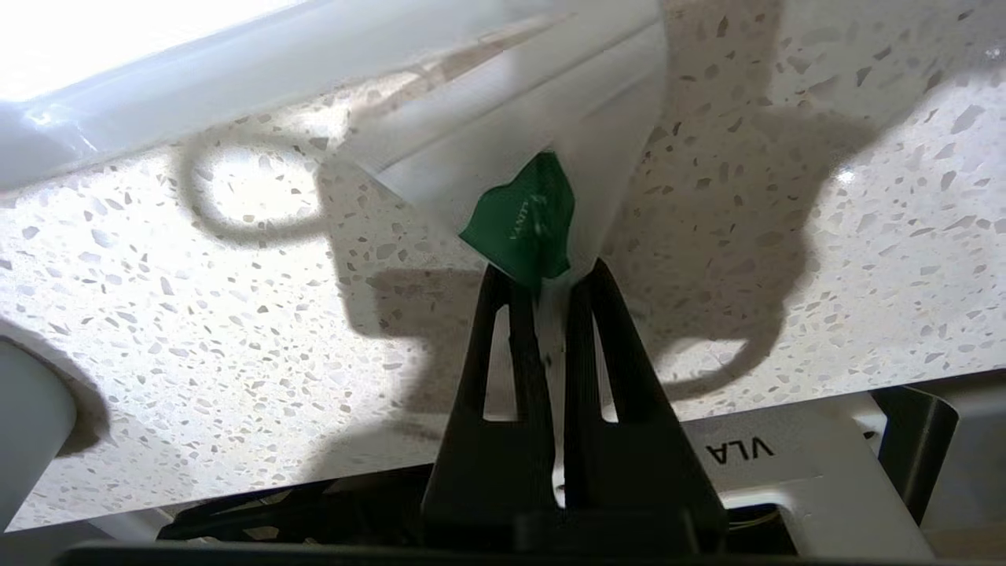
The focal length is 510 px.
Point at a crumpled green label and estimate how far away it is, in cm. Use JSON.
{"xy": [523, 219], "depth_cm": 10.9}
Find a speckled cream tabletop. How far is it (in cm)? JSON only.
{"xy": [196, 329], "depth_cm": 14.2}
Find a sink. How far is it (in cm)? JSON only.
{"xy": [196, 79], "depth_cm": 9.9}
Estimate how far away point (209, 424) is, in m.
0.170
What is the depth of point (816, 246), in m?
0.124
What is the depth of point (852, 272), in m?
0.129
